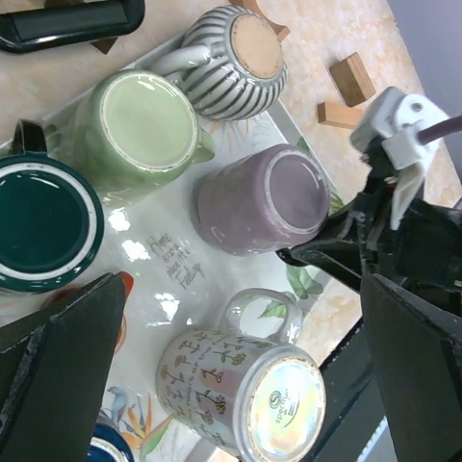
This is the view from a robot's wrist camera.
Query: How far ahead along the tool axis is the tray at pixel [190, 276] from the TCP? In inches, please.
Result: 5.4
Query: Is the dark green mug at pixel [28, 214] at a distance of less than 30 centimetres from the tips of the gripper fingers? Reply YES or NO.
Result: YES
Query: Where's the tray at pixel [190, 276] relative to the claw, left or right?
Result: left
